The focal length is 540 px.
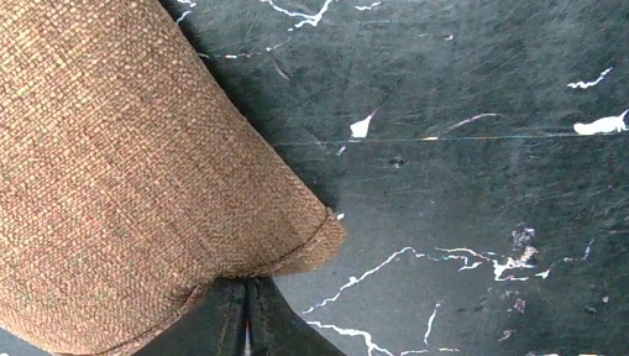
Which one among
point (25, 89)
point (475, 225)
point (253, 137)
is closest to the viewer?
point (25, 89)

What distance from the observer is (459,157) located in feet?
0.454

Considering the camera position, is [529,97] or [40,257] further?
[529,97]

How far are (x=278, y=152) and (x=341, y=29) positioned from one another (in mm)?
32

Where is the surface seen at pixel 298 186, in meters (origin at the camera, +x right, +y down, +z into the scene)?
(-0.004, 0.002, 0.121)

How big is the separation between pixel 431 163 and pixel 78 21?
0.288 ft

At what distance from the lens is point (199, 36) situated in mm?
118

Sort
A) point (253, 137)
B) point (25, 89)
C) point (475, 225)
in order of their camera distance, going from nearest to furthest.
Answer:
point (25, 89) < point (253, 137) < point (475, 225)

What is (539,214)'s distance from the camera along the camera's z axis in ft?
0.487

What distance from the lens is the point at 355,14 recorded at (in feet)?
0.392

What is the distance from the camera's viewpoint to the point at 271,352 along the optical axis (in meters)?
0.083

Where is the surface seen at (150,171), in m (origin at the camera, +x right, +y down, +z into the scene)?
(-0.033, -0.001, 0.105)

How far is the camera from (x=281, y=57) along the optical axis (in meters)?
0.122

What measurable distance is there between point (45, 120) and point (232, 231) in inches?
1.75

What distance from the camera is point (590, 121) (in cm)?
13.7

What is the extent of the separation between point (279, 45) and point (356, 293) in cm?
7.4

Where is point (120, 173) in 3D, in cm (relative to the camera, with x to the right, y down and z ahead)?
(-3.9, -0.1, 10.4)

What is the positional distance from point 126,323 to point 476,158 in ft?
0.311

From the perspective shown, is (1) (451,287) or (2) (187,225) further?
(1) (451,287)

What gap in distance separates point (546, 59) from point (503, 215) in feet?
0.135

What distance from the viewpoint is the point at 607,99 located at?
135mm

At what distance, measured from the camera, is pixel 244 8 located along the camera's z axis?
116 mm

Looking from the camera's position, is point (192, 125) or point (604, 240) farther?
point (604, 240)
